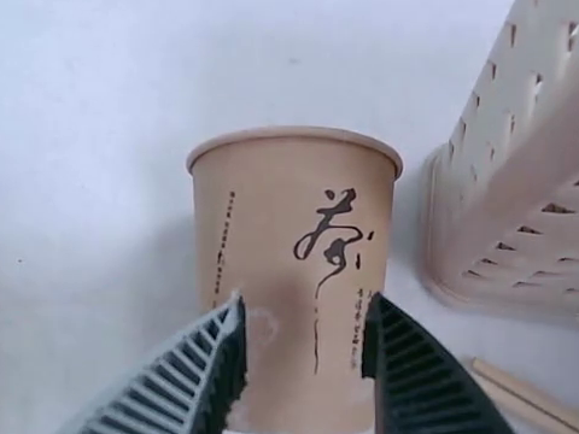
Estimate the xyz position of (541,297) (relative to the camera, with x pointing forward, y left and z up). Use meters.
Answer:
(0.193, -0.087, -0.028)

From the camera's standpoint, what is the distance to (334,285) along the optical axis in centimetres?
14.2

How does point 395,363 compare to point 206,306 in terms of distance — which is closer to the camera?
point 395,363

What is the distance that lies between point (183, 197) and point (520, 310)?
0.462ft

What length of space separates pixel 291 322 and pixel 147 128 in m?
0.139

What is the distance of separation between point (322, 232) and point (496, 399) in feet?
0.354

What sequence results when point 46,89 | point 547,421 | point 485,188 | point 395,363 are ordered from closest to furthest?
1. point 395,363
2. point 485,188
3. point 547,421
4. point 46,89

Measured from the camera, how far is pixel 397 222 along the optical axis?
22.4 cm

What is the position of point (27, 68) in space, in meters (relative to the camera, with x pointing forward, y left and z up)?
(0.256, 0.125, 0.071)

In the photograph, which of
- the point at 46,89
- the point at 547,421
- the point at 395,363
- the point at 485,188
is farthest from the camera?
the point at 46,89

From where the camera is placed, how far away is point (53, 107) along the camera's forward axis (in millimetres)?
248

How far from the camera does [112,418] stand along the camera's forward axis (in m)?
0.092

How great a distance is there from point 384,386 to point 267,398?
0.051 meters

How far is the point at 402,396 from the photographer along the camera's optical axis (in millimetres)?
92

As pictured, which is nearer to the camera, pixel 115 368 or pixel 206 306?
pixel 206 306

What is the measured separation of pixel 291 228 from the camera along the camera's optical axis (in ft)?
0.467

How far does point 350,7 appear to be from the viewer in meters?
0.261

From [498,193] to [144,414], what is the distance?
98 mm

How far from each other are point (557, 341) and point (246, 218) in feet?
0.444

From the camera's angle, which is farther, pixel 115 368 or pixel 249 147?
pixel 115 368

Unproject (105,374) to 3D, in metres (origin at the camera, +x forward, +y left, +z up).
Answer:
(0.208, 0.071, -0.060)

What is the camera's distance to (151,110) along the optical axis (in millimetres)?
246

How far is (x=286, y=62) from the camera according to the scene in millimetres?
252
